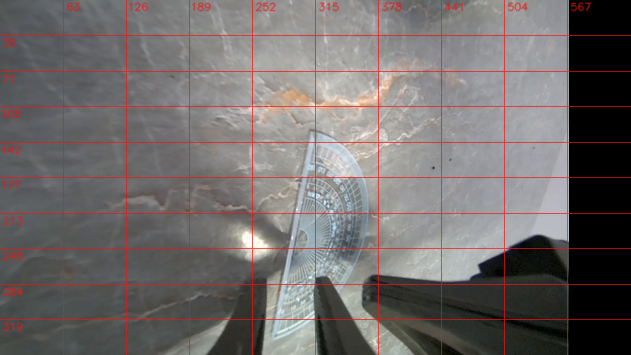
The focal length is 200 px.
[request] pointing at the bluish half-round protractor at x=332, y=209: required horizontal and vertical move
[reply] 1.0 inches to the right; 0.9 inches up
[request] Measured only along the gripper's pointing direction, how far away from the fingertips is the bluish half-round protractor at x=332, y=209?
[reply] 1.2 inches
